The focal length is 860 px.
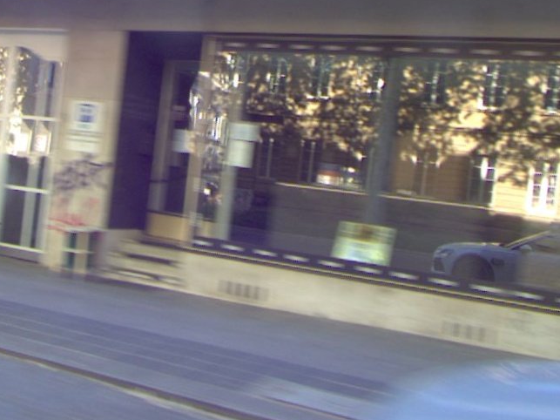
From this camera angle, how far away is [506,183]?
17.8 metres

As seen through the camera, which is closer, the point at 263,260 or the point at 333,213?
the point at 263,260

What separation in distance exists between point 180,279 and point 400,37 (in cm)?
378

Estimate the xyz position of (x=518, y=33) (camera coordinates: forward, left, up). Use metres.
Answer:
(9.41, -2.33, 1.73)

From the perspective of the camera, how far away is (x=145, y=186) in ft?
39.0

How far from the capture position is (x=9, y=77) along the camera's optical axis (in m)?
12.0

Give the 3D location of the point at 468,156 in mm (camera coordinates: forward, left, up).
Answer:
(13211, -2596, 750)

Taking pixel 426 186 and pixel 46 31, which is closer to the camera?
pixel 46 31

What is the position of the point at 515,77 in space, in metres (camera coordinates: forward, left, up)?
(11.22, -2.74, 1.54)

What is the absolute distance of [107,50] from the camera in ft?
36.2

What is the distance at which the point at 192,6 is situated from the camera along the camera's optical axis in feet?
35.0

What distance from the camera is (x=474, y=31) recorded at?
31.3 feet

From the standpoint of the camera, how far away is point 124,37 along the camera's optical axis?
1098 cm

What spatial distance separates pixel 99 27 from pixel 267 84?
3.95 metres

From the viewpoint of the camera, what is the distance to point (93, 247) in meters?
10.9

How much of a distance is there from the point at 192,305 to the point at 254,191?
5.96 meters

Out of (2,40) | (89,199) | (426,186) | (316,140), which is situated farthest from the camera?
(316,140)

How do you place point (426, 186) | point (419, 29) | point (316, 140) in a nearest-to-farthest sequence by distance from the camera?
point (419, 29), point (426, 186), point (316, 140)

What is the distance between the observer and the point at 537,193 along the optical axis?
694 inches

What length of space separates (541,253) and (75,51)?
675 centimetres

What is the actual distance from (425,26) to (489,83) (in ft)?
8.16

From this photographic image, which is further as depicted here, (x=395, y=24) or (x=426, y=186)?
(x=426, y=186)

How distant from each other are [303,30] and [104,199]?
3.24m
